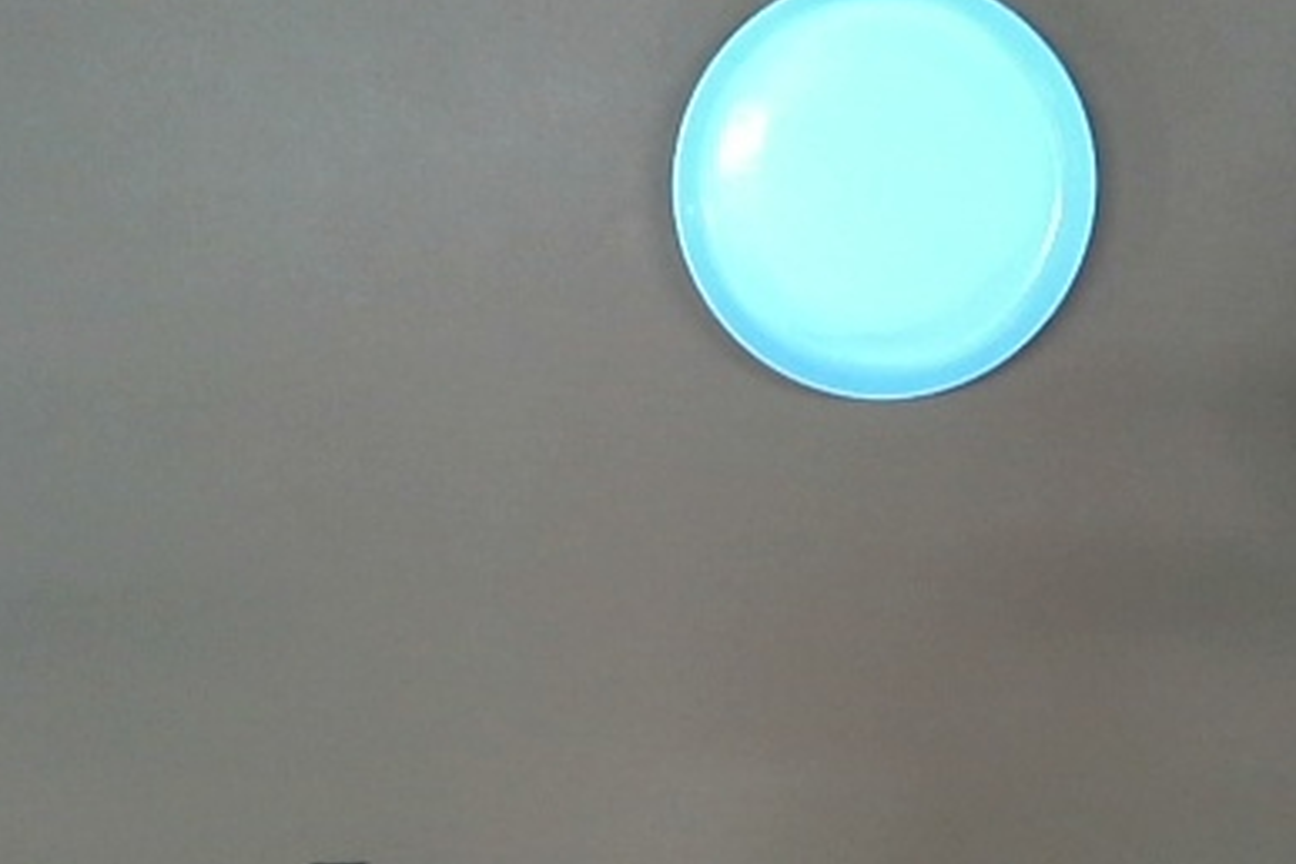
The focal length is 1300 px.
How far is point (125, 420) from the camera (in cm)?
62.5
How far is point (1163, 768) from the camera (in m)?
0.630
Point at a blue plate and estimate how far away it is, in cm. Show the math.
Position in the image: (882, 185)
Edge pixels: (674, 184), (1093, 184)
Size in pixels = 1093 - 674 = 419 px
Physical size ≈ 18.5 cm
Distance = focal length × physical size / size in pixels = 1300 × 18.5 / 419 = 57.4 cm
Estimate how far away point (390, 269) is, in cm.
60.6
